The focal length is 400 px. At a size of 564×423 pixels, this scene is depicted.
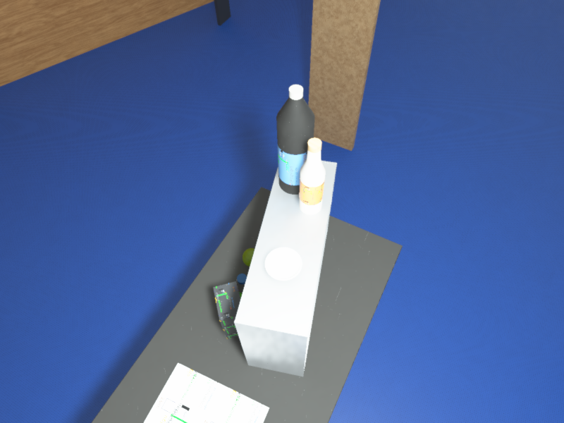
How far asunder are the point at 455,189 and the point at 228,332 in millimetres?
2027

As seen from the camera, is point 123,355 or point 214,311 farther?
point 123,355

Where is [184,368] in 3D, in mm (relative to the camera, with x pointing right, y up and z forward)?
(-286, -459, 1172)

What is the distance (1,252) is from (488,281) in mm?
2883

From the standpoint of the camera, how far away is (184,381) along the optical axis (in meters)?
1.151

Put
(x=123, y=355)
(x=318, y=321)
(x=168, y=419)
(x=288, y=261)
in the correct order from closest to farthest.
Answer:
(x=288, y=261), (x=168, y=419), (x=318, y=321), (x=123, y=355)

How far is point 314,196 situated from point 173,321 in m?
0.630

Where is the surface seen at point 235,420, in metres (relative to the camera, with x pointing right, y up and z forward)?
(-0.126, -0.569, 1.091)

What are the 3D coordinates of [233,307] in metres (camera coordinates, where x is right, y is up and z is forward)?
(-0.135, -0.264, 1.105)

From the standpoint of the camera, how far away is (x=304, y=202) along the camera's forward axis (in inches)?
39.80

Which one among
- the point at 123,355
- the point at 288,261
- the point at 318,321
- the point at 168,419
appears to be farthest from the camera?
the point at 123,355

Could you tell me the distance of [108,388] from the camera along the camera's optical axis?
197.3 centimetres

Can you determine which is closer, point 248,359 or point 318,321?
point 248,359

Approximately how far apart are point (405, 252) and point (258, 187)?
102.7cm

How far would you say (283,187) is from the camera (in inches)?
42.40

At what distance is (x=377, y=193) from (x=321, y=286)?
4.808 ft

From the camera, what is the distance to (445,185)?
266.8cm

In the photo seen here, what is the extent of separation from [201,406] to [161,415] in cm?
11.2

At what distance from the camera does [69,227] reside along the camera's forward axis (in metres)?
2.528

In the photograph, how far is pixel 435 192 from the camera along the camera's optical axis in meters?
2.636

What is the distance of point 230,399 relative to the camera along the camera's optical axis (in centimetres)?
112.1

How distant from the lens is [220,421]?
42.92 inches
